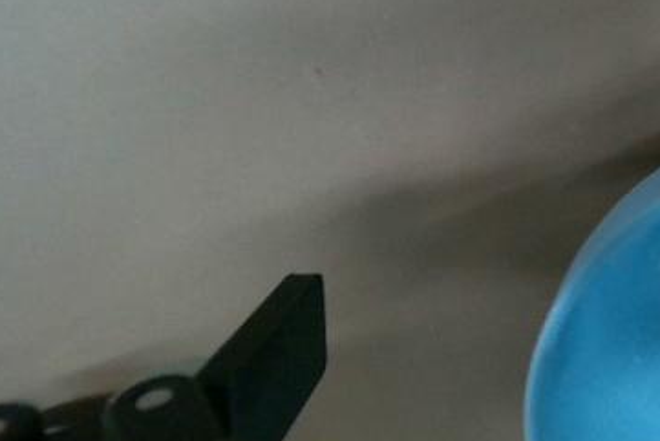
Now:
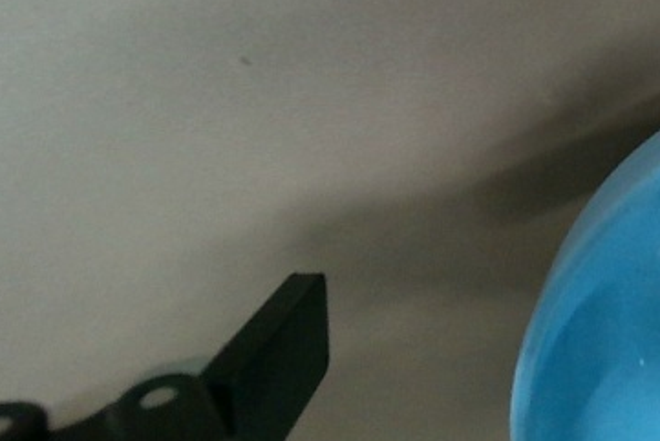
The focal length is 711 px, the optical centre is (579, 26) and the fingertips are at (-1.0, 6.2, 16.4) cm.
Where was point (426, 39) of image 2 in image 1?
[475, 62]
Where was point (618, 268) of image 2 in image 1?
[624, 280]
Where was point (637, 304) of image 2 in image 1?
[638, 313]
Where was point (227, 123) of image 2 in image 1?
[296, 123]
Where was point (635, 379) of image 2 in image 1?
[634, 380]
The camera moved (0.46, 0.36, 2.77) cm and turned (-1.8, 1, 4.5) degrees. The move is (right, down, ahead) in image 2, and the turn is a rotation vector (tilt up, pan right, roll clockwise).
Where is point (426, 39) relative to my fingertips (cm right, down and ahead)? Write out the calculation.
Same point in image 1: (475, 62)
Lens distortion: small
With the camera's turn undone = (475, 62) rotated by (1.8, -1, -4.5) degrees = (465, 48)
Parallax in x = 465 - 426 = 39 px
Pixels from centre = 465 - 579 = -114 px
Depth = (focal length · move right - pixels from centre · move ahead) / parallax = (711 · 0.46 - (-114) · 2.77) / 39 = (327.06 - (-315.78)) / 39 = 642.84 / 39 = 16.5 cm
Right of the camera = (x - centre x) · depth / focal length = (426 - 579) · 16.5 / 711 = -3.6 cm
Down from the camera = (y - centre y) · depth / focal length = (39 - 26) · 16.5 / 711 = 0.3 cm
From the fingertips = (right, down, depth) - fingertips = (-3.6, 0.3, 16.5) - (-1.0, 6.2, 16.4) = (-2.6, -5.9, 0.1) cm
Is that point where the fingertips would close? no
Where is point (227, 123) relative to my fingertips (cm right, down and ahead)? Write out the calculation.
Same point in image 1: (296, 123)
Lens distortion: small
With the camera's turn undone = (296, 123) rotated by (1.8, -1, -4.5) degrees = (290, 123)
Parallax in x = 290 - 227 = 63 px
Pixels from centre = 290 - 579 = -289 px
Depth = (focal length · move right - pixels from centre · move ahead) / parallax = (711 · 0.46 - (-289) · 2.77) / 63 = (327.06 - (-800.53)) / 63 = 1127.59 / 63 = 17.9 cm
Right of the camera = (x - centre x) · depth / focal length = (227 - 579) · 17.9 / 711 = -8.9 cm
Down from the camera = (y - centre y) · depth / focal length = (123 - 26) · 17.9 / 711 = 2.4 cm
From the fingertips = (right, down, depth) - fingertips = (-8.9, 2.4, 17.9) - (-1.0, 6.2, 16.4) = (-7.9, -3.8, 1.5) cm
Is that point where the fingertips would close? no
